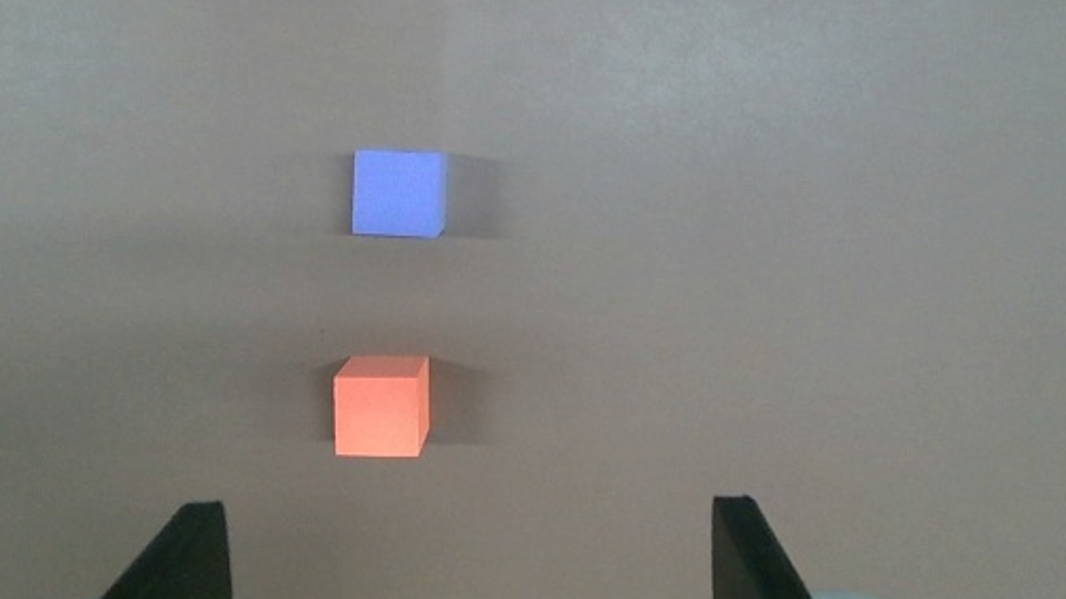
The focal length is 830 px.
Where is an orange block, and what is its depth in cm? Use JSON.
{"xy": [381, 396], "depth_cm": 60.1}
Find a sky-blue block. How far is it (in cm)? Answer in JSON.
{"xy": [400, 183], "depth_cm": 58.2}
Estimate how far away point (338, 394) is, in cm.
60.2
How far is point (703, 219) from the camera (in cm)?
64.1
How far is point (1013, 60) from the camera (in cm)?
62.3
